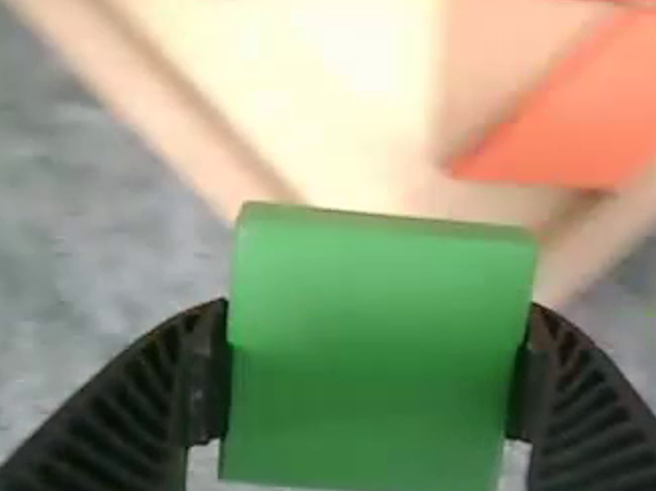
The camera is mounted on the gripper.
The square wooden tray at (75, 29) or the surface at (408, 451), farther from camera?
Answer:
The square wooden tray at (75, 29), I'd say.
The surface at (325, 150) or the surface at (398, 334), farther from camera?
Answer:
The surface at (325, 150), I'd say.
If I'm looking through this camera, how far away is the surface at (548, 281)? A rough figure will do.
Answer:
194 millimeters from the camera.
